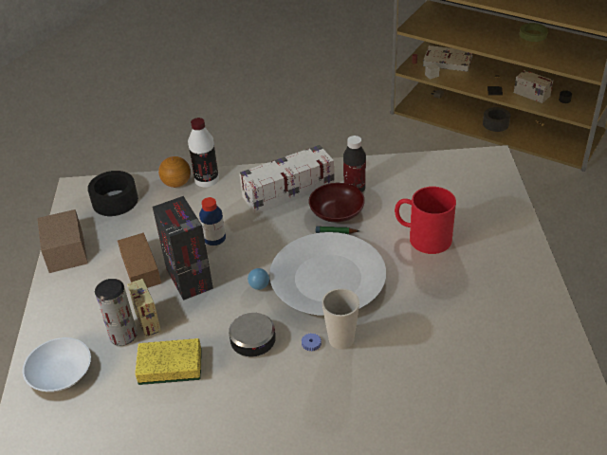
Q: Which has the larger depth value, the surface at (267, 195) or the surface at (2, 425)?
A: In terms of distance to the camera, between the surface at (267, 195) and the surface at (2, 425) the larger belongs to the surface at (267, 195).
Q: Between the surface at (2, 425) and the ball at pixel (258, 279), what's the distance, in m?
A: The direct distance between the surface at (2, 425) and the ball at pixel (258, 279) works out to 0.5 m.
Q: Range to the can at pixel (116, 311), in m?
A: The estimated depth of the can at pixel (116, 311) from the camera is 1.5 m.
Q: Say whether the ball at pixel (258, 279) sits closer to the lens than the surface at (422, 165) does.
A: Yes
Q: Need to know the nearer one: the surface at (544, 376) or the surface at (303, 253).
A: In the comparison between the surface at (544, 376) and the surface at (303, 253), the closer to the camera is the surface at (544, 376).
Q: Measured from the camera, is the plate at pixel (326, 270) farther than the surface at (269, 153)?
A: No
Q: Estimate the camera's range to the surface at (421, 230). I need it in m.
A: In camera coordinates, the surface at (421, 230) has a depth of 1.6 m.
